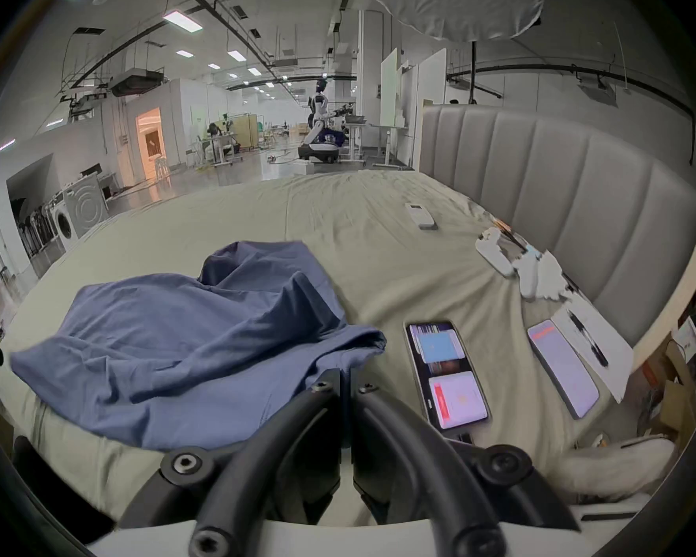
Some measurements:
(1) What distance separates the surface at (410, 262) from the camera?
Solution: 396 millimetres
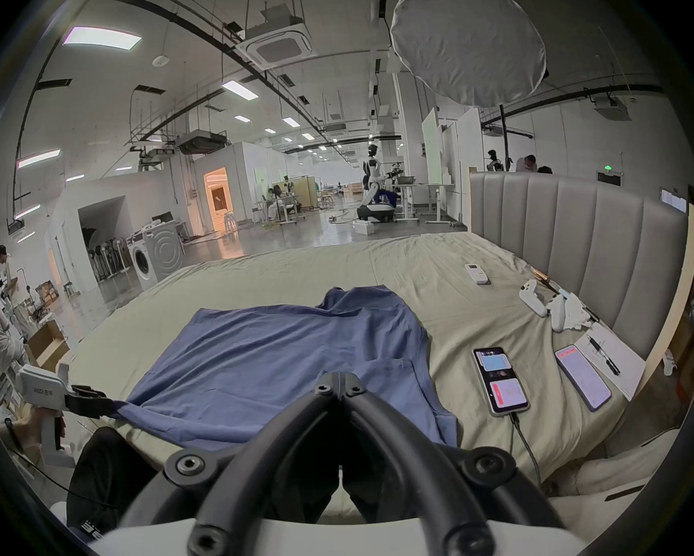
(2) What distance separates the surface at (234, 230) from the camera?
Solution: 6177 millimetres
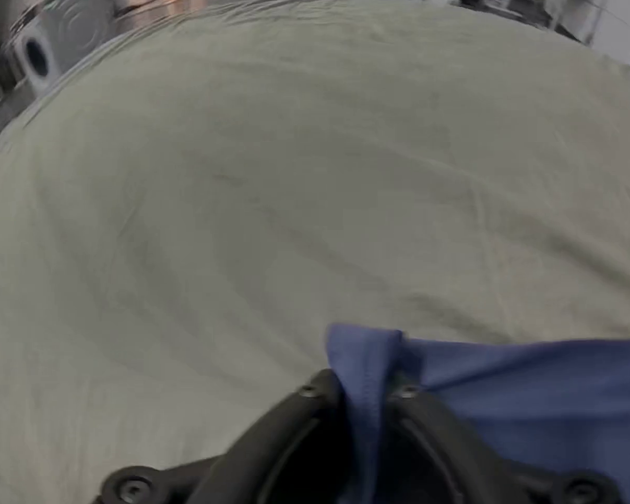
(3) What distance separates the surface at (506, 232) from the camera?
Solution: 129 millimetres
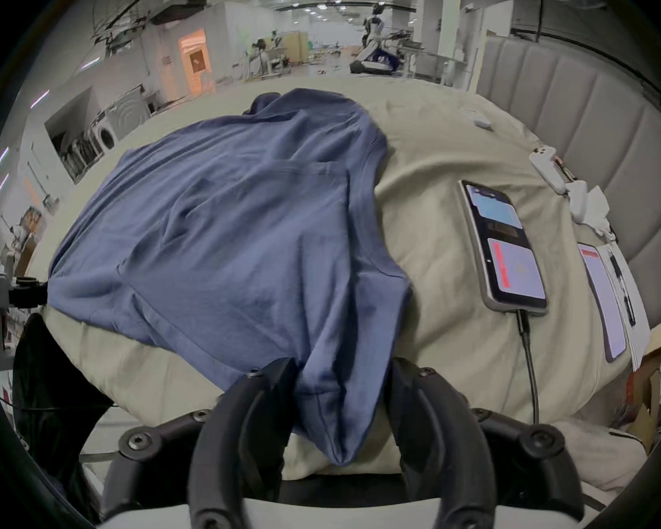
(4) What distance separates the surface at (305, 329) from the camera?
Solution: 160 millimetres
